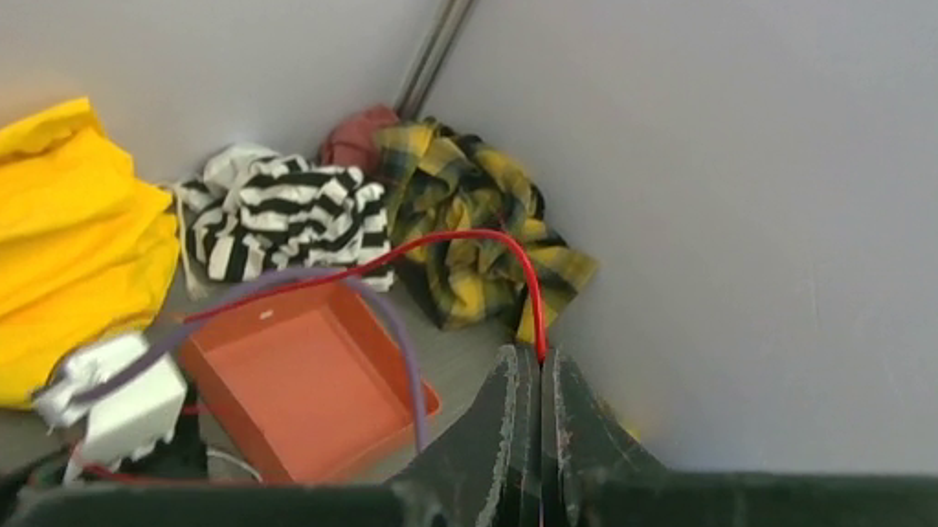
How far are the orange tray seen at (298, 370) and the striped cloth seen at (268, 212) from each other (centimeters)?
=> about 17.8 centimeters
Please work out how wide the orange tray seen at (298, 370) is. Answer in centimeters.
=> about 19.6 centimeters
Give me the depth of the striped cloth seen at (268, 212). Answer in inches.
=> about 31.5 inches
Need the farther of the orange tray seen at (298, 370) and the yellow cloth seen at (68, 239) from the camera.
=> the orange tray
